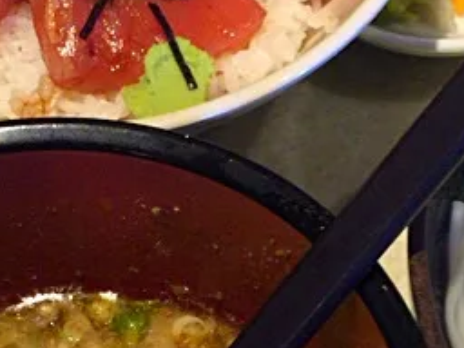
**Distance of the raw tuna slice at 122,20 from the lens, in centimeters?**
Approx. 43.4 cm

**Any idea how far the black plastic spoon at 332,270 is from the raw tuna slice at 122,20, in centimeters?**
Approx. 11.0 cm

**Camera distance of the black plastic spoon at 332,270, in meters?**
Approx. 0.356 m

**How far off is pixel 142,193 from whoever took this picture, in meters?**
Approx. 0.395 m

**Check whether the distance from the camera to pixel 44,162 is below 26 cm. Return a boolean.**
False

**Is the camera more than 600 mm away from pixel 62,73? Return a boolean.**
False

